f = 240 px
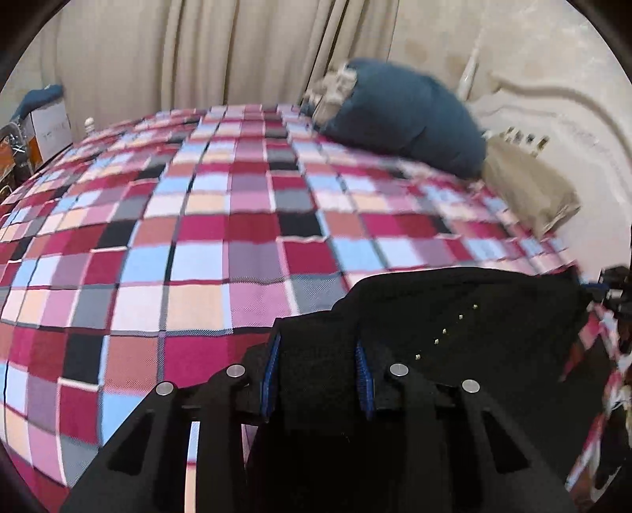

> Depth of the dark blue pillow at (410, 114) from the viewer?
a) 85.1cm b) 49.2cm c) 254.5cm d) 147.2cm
b
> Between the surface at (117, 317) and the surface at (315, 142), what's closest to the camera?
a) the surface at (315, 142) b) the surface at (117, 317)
b
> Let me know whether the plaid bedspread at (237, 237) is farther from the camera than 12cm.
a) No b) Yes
b
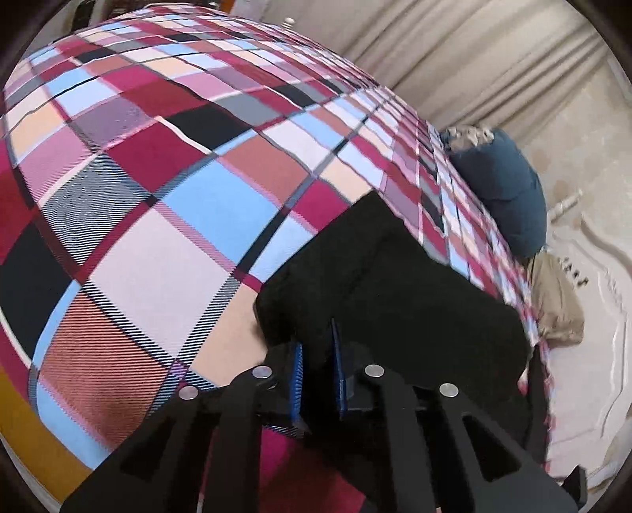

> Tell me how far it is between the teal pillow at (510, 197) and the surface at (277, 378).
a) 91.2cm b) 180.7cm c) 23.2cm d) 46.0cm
a
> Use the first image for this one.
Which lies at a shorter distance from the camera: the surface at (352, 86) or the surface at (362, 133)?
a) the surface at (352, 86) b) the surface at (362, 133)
a
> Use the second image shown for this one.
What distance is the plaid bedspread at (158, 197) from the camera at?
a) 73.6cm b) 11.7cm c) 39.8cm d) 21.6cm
b
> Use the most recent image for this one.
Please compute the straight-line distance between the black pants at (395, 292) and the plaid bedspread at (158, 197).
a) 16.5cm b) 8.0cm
a
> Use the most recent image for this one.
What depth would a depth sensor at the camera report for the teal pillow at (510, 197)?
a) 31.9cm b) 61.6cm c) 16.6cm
b
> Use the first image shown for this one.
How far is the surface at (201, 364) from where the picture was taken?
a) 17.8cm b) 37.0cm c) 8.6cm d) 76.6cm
a
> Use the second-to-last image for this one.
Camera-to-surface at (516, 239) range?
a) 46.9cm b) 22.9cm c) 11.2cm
a
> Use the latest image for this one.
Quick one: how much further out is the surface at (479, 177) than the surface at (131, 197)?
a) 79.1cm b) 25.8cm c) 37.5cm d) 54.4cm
d
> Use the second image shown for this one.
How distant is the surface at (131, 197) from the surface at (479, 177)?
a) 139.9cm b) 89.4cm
b
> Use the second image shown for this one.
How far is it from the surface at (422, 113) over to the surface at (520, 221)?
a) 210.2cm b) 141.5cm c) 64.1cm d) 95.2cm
d
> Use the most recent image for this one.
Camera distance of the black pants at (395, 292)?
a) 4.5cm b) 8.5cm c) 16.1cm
c
